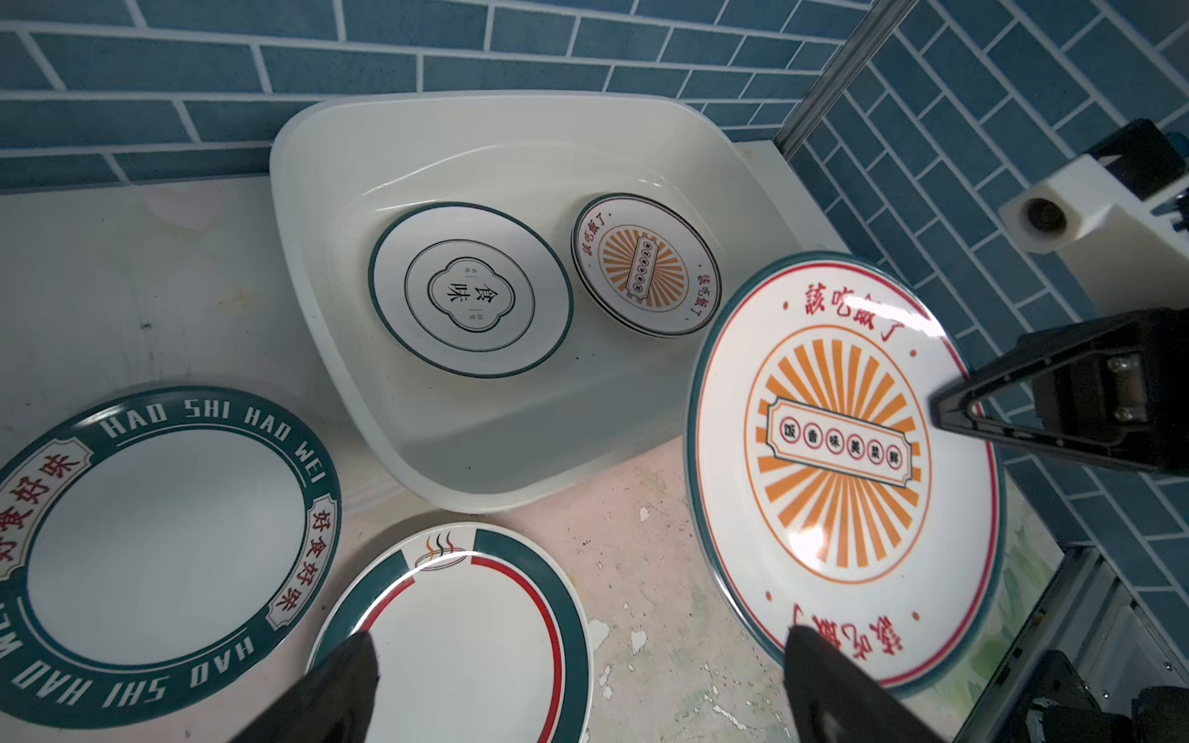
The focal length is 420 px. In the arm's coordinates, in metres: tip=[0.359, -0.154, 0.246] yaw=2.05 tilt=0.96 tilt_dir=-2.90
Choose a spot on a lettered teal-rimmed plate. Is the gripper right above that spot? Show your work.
Lettered teal-rimmed plate: at (162, 534)
Going straight down, the gripper lands at: (464, 633)
Offset right in the image ≈ -0.191 m
Offset up in the image ≈ 0.054 m
Image right, in the arm's axes = (cos(yaw), sin(yaw)) = (cos(2.05), sin(2.05)) = (-0.461, 0.887)
Image up, in the arm's axes = (-sin(yaw), cos(yaw)) = (-0.887, -0.461)
Move = offset right * image right + offset up * image up = -0.191 * (-0.461, 0.887) + 0.054 * (-0.887, -0.461) = (0.040, -0.194) m
Target = tip + move = (0.359, -0.154) + (0.040, -0.194) = (0.399, -0.348) m
Distance to move = sqrt(0.040^2 + (-0.194)^2) = 0.198 m
Lined up (within 0.02 m)? 0.198 >= 0.02, so no
